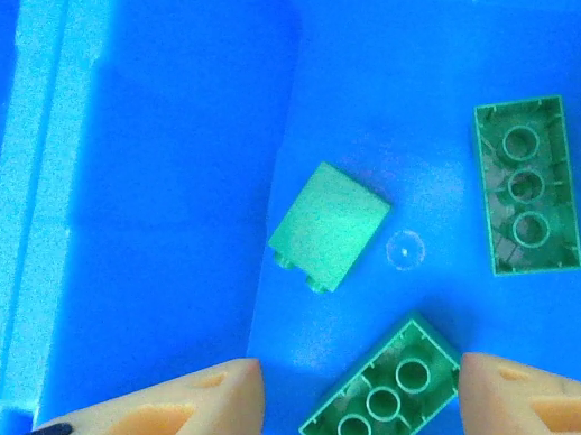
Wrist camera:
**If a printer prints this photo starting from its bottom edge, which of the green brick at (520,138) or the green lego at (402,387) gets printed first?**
the green lego

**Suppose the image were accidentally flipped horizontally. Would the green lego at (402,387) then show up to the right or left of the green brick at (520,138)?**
right

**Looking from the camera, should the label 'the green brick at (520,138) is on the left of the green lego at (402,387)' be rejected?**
yes

